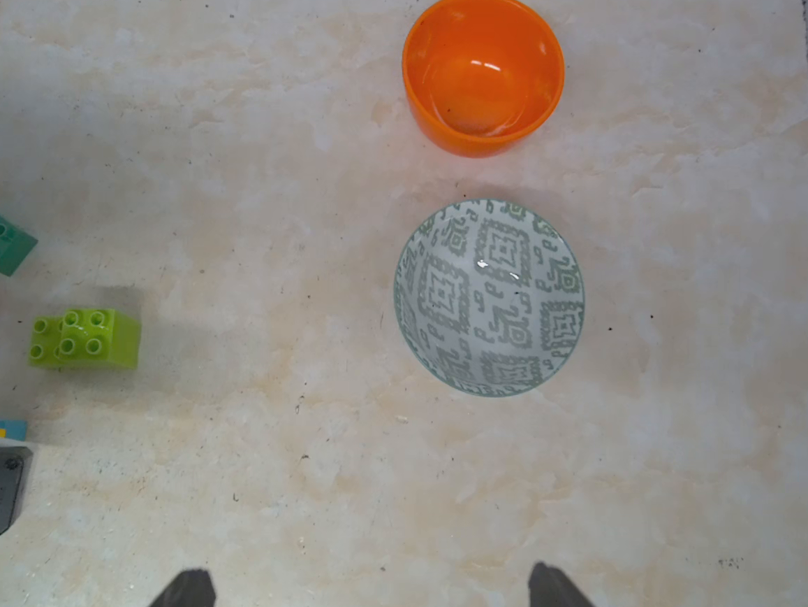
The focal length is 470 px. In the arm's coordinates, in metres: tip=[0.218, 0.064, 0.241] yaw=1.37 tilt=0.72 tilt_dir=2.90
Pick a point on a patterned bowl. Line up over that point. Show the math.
Patterned bowl: pixel (487, 298)
Going straight down, the gripper lands at: (365, 485)
Gap right in the picture ≈ 0.083 m
Gap up in the picture ≈ 0.116 m
Picture right, in the arm's axes = (cos(yaw), sin(yaw)) = (cos(1.37), sin(1.37)) = (0.199, 0.980)
Picture up, in the arm's axes = (-sin(yaw), cos(yaw)) = (-0.980, 0.199)
Move = gap right · picture right + gap up · picture up = 0.083 · (0.199, 0.980) + 0.116 · (-0.980, 0.199) = (-0.097, 0.104) m
Goal = tip + move = (0.218, 0.064) + (-0.097, 0.104) = (0.121, 0.168) m
Length of the move = √((-0.097)² + 0.104²) = 0.142 m
Lined up before moving (within 0.02 m)? 0.142 ≥ 0.02, so no
